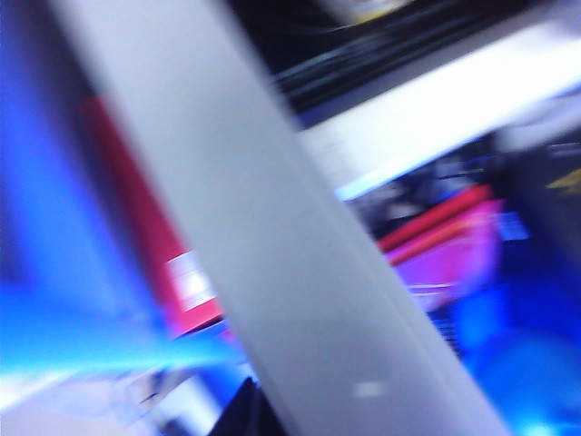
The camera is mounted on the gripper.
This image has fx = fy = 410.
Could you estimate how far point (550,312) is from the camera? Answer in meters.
0.659 m.
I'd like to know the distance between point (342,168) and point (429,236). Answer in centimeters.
23.7 cm.
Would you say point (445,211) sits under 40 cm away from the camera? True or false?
False.
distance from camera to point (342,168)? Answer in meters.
0.396 m.
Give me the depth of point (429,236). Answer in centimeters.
57.3 cm.
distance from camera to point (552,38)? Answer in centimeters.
42.7 cm.
